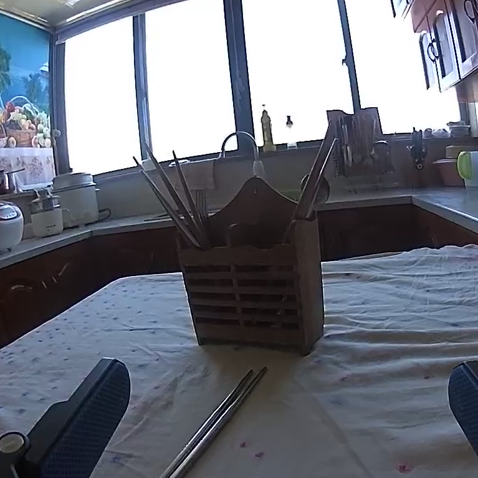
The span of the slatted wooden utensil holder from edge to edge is 6.2 inches.
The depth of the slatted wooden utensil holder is 15.7 inches.
